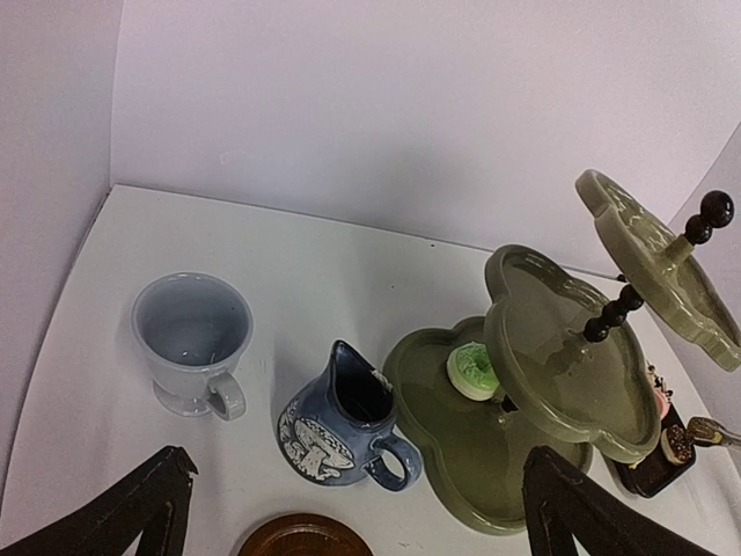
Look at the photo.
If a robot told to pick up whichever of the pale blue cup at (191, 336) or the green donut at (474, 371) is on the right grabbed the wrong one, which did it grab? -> The pale blue cup.
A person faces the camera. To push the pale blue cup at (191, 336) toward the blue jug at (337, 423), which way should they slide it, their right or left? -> Left.
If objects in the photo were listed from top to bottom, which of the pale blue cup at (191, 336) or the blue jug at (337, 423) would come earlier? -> The pale blue cup.
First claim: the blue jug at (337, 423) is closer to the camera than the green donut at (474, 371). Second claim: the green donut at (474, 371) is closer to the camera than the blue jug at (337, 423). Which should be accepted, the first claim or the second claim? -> The first claim.
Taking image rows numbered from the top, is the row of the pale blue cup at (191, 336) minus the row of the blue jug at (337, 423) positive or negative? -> Negative.
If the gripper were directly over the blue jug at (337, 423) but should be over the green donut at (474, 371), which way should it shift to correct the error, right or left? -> Right.
